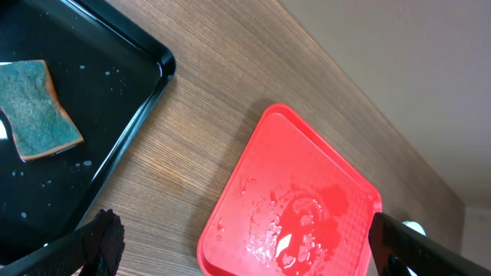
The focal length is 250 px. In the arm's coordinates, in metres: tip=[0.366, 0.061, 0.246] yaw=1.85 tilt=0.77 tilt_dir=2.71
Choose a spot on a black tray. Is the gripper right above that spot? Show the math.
Black tray: at (74, 34)
Going straight down, the gripper lands at: (135, 182)
Gap right in the image ≈ -0.076 m
Gap up in the image ≈ 0.176 m
Image right, in the arm's axes = (cos(yaw), sin(yaw)) = (cos(1.85), sin(1.85)) = (-0.276, 0.961)
Image up, in the arm's axes = (-sin(yaw), cos(yaw)) = (-0.961, -0.276)
Move = gap right × image right + gap up × image up = -0.076 × (-0.276, 0.961) + 0.176 × (-0.961, -0.276) = (-0.148, -0.122) m
Target = tip + move = (0.366, 0.061) + (-0.148, -0.122) = (0.218, -0.061) m
Length of the move = √((-0.148)² + (-0.122)²) = 0.192 m
Lined up (within 0.02 m)? 0.192 ≥ 0.02, so no
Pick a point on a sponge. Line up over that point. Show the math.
Sponge: at (44, 131)
Going straight down, the gripper lands at: (135, 182)
Gap right in the image ≈ -0.092 m
Gap up in the image ≈ 0.056 m
Image right, in the arm's axes = (cos(yaw), sin(yaw)) = (cos(1.85), sin(1.85)) = (-0.276, 0.961)
Image up, in the arm's axes = (-sin(yaw), cos(yaw)) = (-0.961, -0.276)
Move = gap right × image right + gap up × image up = -0.092 × (-0.276, 0.961) + 0.056 × (-0.961, -0.276) = (-0.028, -0.104) m
Target = tip + move = (0.366, 0.061) + (-0.028, -0.104) = (0.338, -0.043) m
Length of the move = √((-0.028)² + (-0.104)²) = 0.108 m
Lined up already (within 0.02 m)? 0.108 ≥ 0.02, so no
